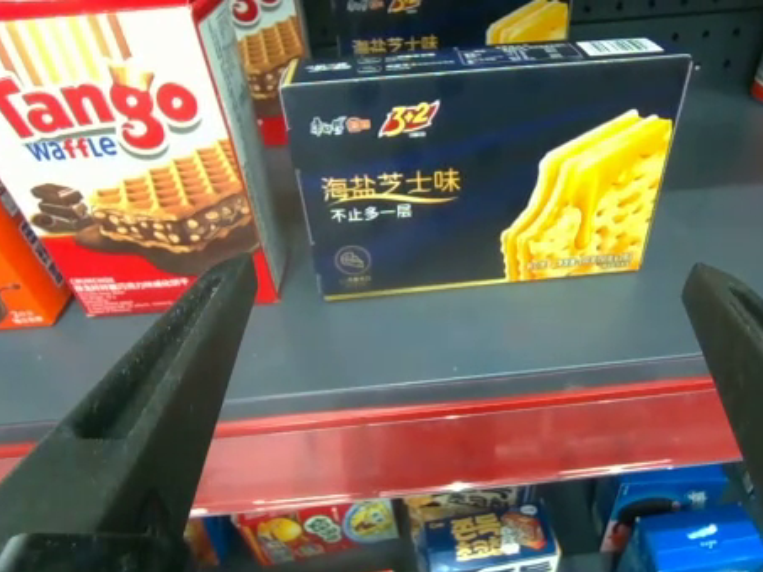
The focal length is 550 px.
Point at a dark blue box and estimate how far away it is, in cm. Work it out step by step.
Location: (487, 160)
Endpoints: (298, 183), (671, 148)
Size in the image = sqrt((671 - 298)^2 + (183 - 148)^2) = 375 px
Actual size ≈ 14.9 cm
Distance from the camera = focal length * actual size / size in the image = 550 * 14.9 / 375 = 21.9 cm
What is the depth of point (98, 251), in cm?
21.6
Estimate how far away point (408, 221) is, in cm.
23.2
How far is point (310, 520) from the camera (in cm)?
52.6
